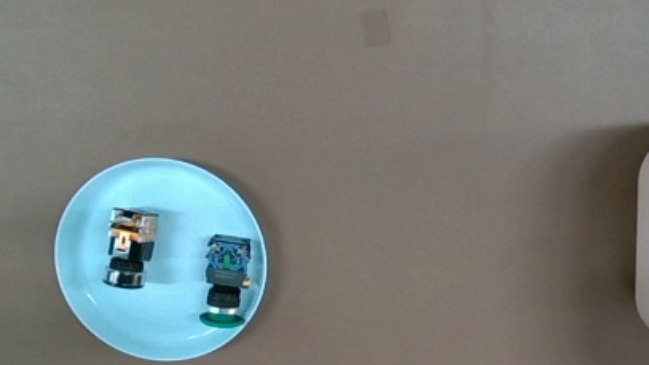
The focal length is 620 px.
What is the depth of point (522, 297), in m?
0.58
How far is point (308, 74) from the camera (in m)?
0.53
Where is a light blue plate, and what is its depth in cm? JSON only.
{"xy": [152, 324], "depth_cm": 57.0}
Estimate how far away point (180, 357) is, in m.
0.56
